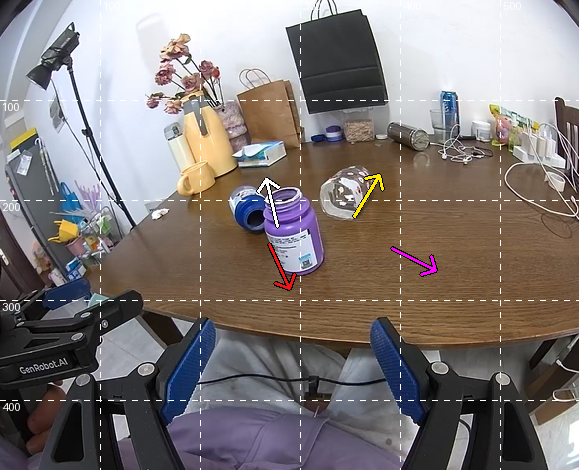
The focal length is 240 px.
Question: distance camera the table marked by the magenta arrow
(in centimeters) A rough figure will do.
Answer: 25

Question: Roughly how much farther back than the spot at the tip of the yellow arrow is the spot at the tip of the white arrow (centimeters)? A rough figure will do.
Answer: 14

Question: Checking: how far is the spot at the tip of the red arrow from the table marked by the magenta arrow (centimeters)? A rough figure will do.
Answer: 18

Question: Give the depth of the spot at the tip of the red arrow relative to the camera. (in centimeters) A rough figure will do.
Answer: 29

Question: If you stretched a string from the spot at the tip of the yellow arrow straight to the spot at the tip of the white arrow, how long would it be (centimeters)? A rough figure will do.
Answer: 29

